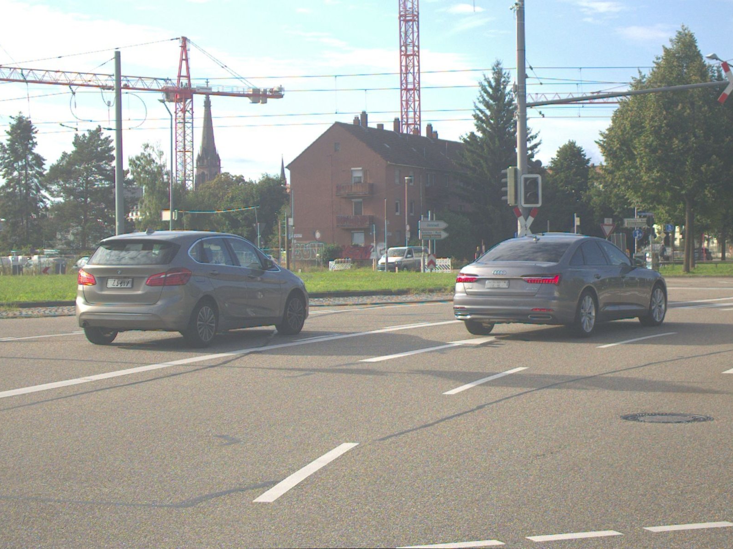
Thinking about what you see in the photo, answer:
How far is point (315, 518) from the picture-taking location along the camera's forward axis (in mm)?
8510

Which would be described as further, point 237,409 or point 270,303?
point 270,303

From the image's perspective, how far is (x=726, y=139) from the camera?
75074mm

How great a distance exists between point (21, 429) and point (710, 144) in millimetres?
65946

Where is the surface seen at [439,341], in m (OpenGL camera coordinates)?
(1.00, -0.91, -21.54)

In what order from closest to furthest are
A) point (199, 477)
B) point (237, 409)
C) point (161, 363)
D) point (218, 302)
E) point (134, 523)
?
point (134, 523) → point (199, 477) → point (237, 409) → point (161, 363) → point (218, 302)

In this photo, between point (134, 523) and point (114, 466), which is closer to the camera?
point (134, 523)

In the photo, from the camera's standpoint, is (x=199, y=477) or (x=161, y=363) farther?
(x=161, y=363)

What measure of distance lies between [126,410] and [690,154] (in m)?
64.9

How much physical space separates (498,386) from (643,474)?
5709 millimetres

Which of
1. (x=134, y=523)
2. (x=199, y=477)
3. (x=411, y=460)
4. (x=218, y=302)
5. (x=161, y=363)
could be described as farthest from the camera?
(x=218, y=302)

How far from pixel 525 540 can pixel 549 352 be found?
11787 mm

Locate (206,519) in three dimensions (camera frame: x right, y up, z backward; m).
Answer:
(-0.87, -1.32, -8.55)

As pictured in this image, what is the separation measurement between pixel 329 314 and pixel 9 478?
58.6 feet

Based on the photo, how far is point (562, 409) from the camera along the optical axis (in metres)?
13.9

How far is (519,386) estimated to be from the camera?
15.8m

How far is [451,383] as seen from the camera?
1625 cm

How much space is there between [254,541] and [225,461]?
2791 millimetres

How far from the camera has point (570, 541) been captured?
26.1 ft

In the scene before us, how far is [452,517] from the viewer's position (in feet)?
28.3

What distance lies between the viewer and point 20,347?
20.3m

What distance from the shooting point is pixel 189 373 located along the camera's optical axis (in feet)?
56.5

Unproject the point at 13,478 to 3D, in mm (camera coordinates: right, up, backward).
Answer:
(-2215, -1271, -9862)
